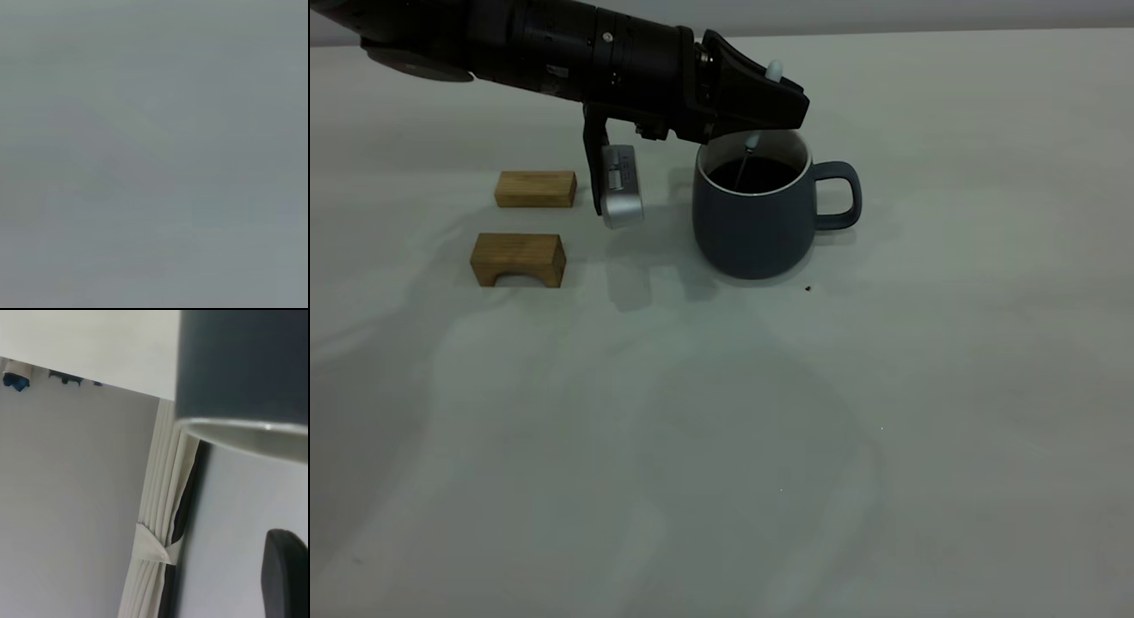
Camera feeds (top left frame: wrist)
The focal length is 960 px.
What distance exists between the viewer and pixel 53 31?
1.847ft

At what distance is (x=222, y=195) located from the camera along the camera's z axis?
514 mm

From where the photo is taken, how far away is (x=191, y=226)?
507mm

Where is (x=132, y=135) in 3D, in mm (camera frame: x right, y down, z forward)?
(-12, -10, 531)

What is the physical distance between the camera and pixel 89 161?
0.526 meters

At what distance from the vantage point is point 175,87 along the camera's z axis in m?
0.543

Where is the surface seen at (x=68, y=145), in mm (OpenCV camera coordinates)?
(-47, -5, 531)

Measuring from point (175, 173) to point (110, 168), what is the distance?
35mm

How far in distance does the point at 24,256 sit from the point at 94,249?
36 mm

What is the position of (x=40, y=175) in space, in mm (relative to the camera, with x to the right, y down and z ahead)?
(-61, 11, 524)

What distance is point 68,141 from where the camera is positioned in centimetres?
53.1

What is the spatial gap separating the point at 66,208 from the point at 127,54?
0.100 m

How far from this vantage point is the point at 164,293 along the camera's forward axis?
492 mm

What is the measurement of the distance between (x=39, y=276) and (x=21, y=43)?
142 mm

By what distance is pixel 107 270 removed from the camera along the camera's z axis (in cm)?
49.9

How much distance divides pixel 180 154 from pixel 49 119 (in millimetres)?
76

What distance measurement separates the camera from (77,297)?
493mm

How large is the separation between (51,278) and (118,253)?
0.036m
